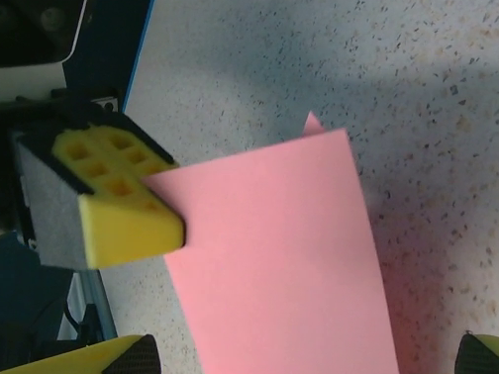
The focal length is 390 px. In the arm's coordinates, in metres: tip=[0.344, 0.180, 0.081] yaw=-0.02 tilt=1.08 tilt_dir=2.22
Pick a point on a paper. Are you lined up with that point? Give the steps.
Paper: pixel (276, 276)
Going straight down, the gripper lands at: (465, 345)
Offset right in the image ≈ -0.042 m
Offset up in the image ≈ 0.025 m
Image right, in the arm's axes = (cos(yaw), sin(yaw)) = (cos(-0.02), sin(-0.02)) = (1.000, -0.020)
Image up, in the arm's axes = (-sin(yaw), cos(yaw)) = (0.020, 1.000)
Move = offset right * image right + offset up * image up = -0.042 * (1.000, -0.020) + 0.025 * (0.020, 1.000) = (-0.042, 0.026) m
New position = tip + move = (0.344, 0.180) + (-0.042, 0.026) = (0.302, 0.206) m
Length of the move = sqrt((-0.042)^2 + 0.026^2) = 0.049 m
Lined up (within 0.02 m)? 0.049 >= 0.02, so no
